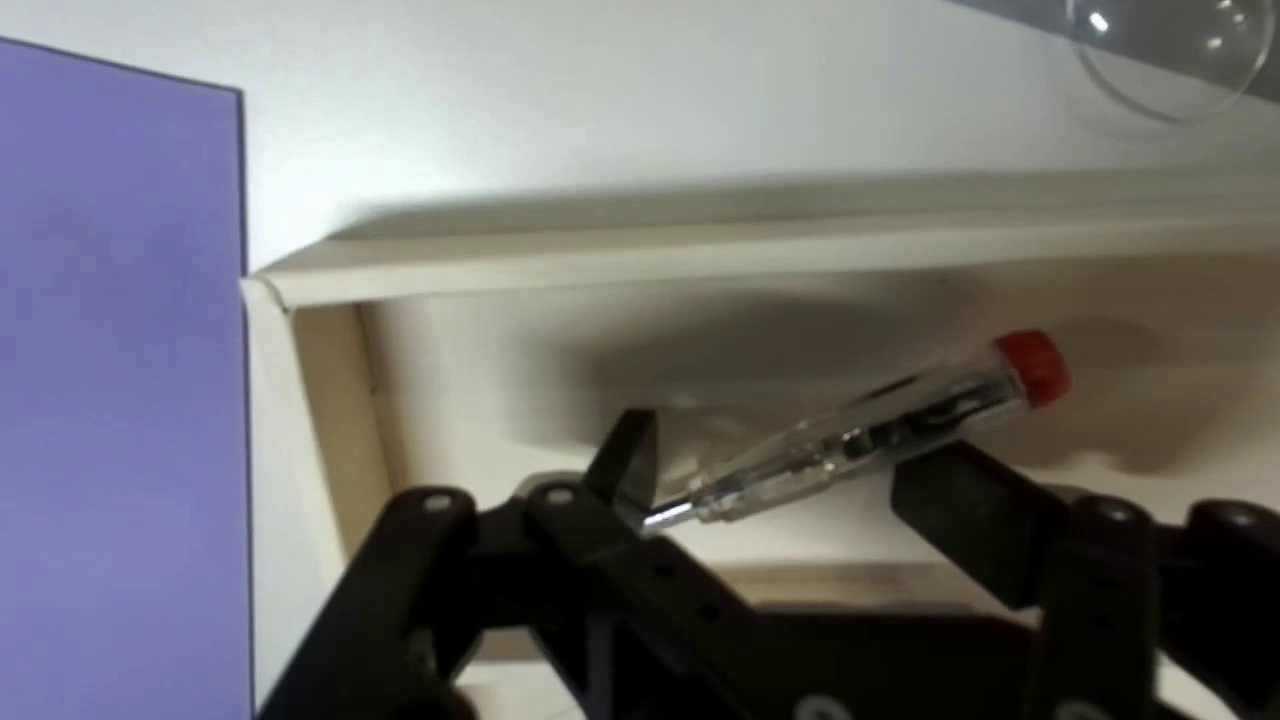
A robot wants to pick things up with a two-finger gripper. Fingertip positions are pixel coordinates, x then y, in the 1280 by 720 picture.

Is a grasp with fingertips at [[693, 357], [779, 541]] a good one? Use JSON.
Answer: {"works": true}

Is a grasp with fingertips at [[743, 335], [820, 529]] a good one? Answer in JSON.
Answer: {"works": true}

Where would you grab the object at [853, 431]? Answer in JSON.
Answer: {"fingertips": [[819, 348], [870, 480]]}

